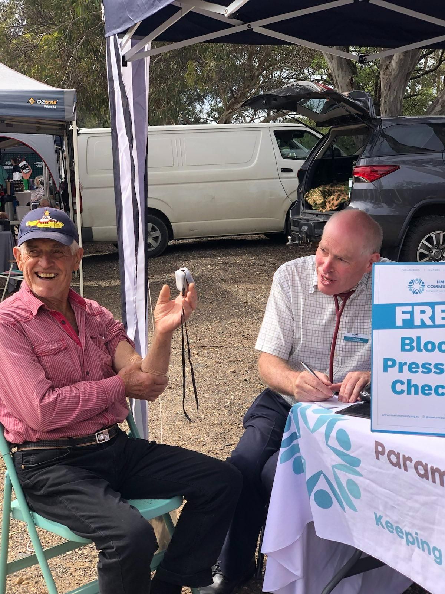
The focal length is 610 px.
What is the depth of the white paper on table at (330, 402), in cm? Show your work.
Edges: (314, 403), (348, 403)
True size: about 10.5 cm
Size in the image = 348 - 314 = 34 px
Depth = focal length * true size / size in the image = 610 * 10.5 / 34 = 188.4 cm
